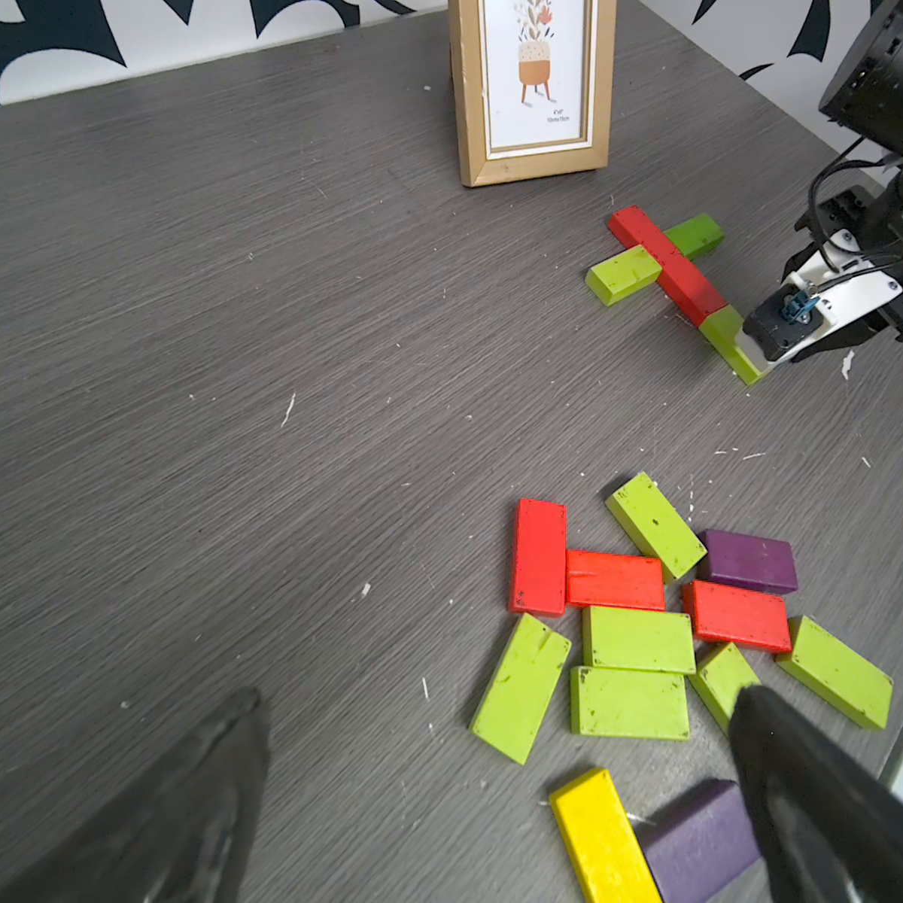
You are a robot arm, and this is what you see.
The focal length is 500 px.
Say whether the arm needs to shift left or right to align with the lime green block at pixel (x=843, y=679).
right

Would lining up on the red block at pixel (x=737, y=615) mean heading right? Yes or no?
Yes

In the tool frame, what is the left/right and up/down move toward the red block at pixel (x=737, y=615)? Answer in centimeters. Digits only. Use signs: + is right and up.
14.0, -12.9

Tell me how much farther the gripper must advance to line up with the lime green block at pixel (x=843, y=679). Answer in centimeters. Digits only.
13.3

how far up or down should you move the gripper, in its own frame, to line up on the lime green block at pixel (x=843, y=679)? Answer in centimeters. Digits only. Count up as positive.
-15.7

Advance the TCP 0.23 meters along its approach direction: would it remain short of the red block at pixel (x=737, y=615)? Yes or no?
No

